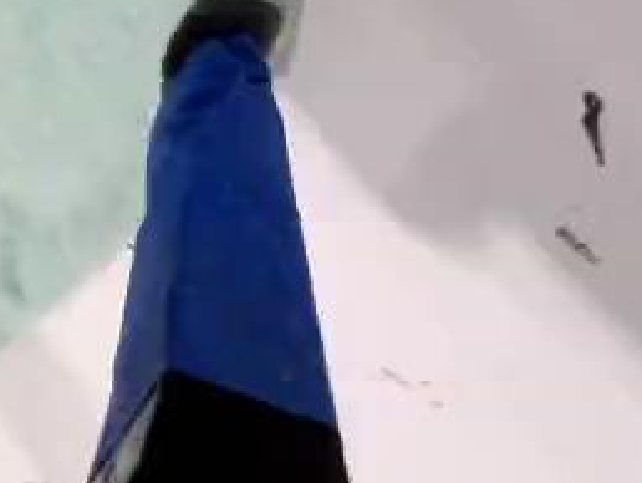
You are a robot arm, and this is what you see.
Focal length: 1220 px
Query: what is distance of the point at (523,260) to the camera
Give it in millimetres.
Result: 174 millimetres
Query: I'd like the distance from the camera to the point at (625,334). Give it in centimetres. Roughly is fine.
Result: 17 centimetres
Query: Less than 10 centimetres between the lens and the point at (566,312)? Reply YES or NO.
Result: NO
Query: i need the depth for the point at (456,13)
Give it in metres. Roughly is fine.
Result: 0.16 metres
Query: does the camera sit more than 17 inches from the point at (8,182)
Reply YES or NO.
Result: NO
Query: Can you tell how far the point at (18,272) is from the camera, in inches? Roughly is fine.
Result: 10 inches
